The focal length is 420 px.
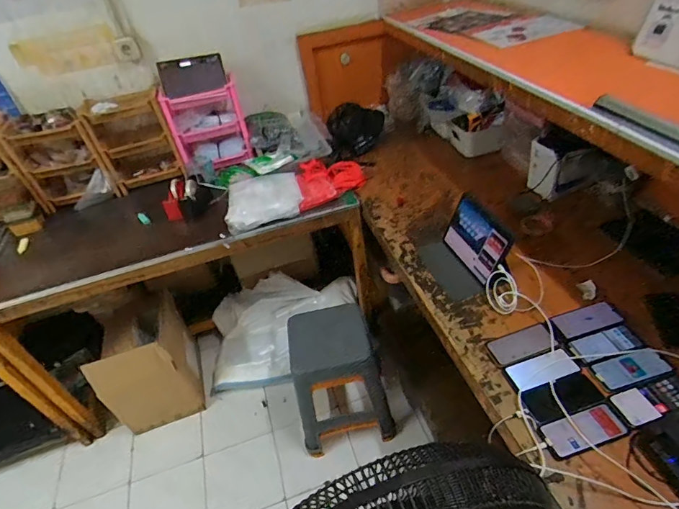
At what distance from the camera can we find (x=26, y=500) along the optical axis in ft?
5.891

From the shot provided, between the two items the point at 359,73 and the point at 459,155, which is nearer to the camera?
the point at 459,155

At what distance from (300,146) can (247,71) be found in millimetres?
454

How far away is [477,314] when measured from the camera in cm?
112.1

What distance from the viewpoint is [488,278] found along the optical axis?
1149 millimetres

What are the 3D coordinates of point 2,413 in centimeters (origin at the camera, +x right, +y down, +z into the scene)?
(-168.4, 80.6, 214.5)

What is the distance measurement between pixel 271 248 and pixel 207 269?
0.350m

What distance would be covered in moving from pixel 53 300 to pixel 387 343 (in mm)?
1361

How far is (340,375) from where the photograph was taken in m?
1.528

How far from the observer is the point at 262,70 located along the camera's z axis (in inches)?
80.04

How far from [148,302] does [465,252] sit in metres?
1.633

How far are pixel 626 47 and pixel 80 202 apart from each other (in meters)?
2.116

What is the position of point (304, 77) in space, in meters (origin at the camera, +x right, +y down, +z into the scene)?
(-0.162, -0.862, 2.152)

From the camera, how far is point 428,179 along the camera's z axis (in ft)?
5.652

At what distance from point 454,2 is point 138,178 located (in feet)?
5.541

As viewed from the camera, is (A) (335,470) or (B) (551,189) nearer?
(B) (551,189)

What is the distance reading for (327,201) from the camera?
64.90 inches

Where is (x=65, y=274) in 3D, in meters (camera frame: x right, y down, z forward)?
(-1.227, 0.099, 1.956)

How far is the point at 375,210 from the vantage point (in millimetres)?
1567

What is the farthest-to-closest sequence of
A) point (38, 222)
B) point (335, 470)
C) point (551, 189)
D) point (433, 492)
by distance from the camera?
1. point (38, 222)
2. point (335, 470)
3. point (551, 189)
4. point (433, 492)

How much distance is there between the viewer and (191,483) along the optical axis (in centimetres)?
172.3

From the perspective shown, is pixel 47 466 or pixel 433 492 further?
pixel 47 466

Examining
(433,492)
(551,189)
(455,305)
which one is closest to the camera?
(433,492)
